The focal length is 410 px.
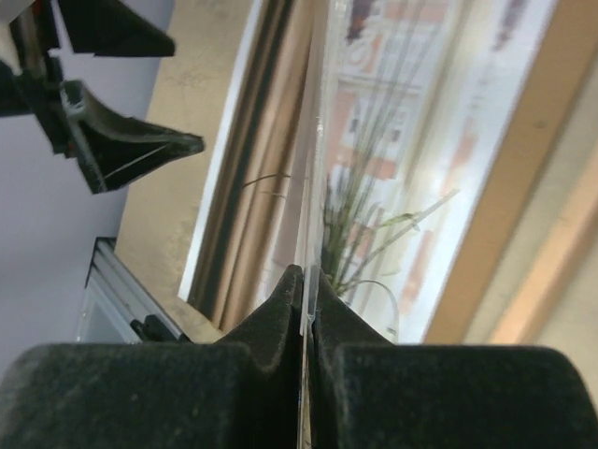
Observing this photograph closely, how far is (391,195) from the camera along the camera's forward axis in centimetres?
32.3

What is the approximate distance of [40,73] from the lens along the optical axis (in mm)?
219

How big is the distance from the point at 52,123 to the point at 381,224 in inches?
9.45

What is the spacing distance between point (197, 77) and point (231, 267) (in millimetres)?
239

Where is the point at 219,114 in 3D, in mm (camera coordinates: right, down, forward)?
(-92, -127, 474)

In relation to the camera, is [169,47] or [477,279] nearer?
[477,279]

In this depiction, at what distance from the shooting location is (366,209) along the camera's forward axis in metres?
0.339

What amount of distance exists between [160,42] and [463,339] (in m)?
0.323

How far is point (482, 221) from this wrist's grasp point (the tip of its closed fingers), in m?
0.182

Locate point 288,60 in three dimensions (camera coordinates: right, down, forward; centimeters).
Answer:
(-1.0, -16.2, 40.2)

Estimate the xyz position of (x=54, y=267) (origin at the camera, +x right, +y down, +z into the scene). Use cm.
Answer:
(-38.0, 6.6, 63.5)

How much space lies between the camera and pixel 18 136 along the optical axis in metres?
0.519

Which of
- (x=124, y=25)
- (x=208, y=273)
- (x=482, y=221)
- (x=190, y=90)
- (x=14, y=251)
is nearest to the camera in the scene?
(x=482, y=221)

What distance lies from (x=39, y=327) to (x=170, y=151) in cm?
53.8

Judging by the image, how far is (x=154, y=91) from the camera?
1.879 feet

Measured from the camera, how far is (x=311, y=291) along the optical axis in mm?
113

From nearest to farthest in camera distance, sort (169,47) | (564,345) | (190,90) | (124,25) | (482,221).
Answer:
(564,345) < (482,221) < (124,25) < (169,47) < (190,90)

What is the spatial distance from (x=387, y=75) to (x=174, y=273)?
0.359 m

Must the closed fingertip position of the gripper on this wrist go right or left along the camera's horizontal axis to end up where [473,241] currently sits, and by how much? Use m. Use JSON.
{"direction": "right", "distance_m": 0.121}

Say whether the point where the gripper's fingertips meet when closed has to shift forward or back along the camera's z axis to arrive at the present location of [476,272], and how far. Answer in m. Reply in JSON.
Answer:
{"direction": "forward", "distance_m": 0.132}

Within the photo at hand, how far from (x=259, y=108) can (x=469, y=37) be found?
215mm

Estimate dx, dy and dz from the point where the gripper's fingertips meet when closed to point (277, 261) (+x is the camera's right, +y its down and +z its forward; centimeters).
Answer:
(-2.3, 1.9, 25.6)

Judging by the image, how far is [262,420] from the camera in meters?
0.051

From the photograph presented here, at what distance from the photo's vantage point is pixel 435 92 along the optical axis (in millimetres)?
302

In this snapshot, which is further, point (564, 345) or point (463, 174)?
point (463, 174)

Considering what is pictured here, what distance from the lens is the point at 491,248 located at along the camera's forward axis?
0.902 feet

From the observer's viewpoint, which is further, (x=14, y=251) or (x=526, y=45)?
(x=14, y=251)
